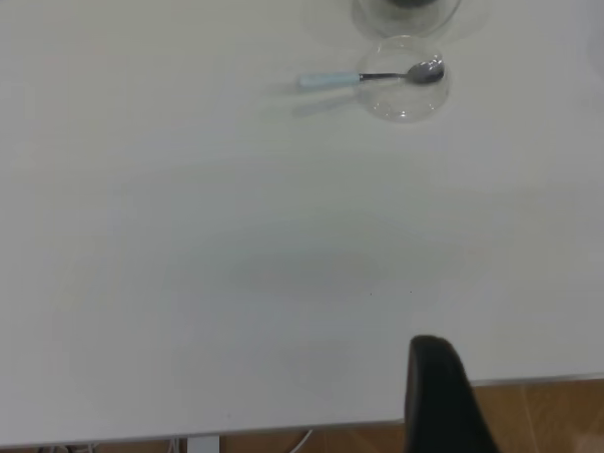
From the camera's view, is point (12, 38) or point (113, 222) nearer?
point (113, 222)

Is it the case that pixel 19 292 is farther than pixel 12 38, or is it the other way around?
pixel 12 38

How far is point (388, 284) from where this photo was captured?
1.604 feet

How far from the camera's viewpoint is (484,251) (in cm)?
50.0

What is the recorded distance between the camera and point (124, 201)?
52.7cm

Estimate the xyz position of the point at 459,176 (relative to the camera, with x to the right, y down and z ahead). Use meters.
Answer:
(0.136, -0.043, 0.530)

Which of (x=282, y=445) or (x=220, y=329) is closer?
(x=220, y=329)

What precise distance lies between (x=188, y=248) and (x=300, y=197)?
103 mm

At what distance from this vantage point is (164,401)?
17.85 inches

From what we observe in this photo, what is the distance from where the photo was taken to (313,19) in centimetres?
61.2

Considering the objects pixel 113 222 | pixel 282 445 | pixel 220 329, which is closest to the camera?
pixel 220 329

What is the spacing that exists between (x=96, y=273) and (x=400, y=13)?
0.357 m

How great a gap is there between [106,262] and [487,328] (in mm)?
307

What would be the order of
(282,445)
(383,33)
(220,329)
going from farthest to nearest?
(282,445)
(383,33)
(220,329)

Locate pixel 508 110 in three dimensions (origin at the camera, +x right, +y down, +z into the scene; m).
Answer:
(0.186, -0.105, 0.558)

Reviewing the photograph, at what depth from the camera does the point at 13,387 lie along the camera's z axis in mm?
461

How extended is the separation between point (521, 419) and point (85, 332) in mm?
994

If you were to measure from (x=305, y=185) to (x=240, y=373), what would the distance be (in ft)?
0.554

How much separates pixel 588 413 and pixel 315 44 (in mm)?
993

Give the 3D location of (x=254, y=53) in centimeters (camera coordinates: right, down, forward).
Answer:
(-4.5, -16.6, 59.5)

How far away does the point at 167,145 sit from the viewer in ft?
1.809

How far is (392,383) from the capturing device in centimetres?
45.4

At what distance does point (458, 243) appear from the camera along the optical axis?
0.503m
